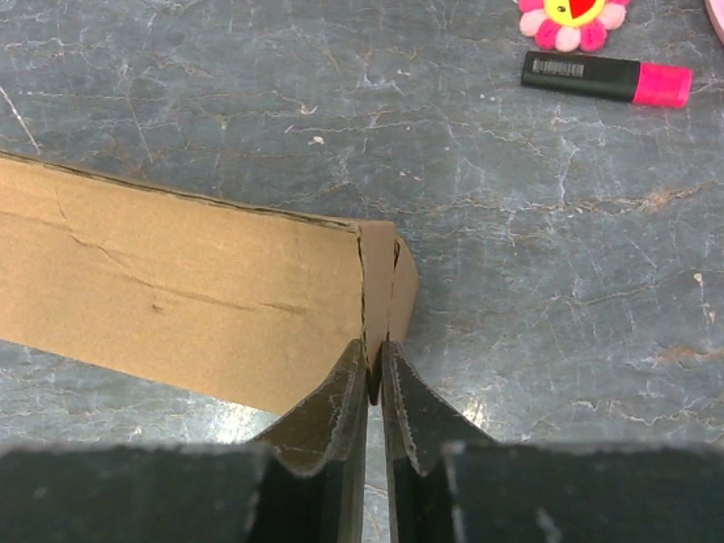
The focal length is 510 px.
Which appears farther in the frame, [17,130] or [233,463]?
[17,130]

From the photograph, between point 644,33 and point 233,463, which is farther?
point 644,33

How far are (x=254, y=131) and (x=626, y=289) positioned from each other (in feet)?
0.897

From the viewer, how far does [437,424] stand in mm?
85

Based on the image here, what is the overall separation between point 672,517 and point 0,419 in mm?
435

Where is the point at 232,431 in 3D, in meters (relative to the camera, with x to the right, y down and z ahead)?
(-0.085, 0.105, 0.338)

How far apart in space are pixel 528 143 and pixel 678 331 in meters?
0.155

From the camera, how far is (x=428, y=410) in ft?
0.304

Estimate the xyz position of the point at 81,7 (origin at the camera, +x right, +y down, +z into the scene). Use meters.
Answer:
(-0.215, -0.203, 0.402)

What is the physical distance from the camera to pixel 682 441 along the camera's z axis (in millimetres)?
302

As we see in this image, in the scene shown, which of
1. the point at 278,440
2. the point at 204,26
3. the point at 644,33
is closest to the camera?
the point at 278,440

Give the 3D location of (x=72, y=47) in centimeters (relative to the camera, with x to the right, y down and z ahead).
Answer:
(-22.0, -17.0, 39.7)

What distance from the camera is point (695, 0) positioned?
0.342 meters

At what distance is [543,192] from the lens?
0.335 m

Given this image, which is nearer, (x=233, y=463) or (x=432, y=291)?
(x=233, y=463)

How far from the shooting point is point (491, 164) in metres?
0.343

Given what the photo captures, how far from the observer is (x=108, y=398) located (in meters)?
0.352

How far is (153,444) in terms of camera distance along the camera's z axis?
34.3cm

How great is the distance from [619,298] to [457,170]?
134 millimetres

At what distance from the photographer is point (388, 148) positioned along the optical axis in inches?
13.92

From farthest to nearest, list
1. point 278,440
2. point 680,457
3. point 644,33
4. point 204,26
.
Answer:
point 204,26, point 644,33, point 278,440, point 680,457

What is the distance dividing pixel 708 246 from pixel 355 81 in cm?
26.0

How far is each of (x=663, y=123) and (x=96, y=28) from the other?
41.7 centimetres
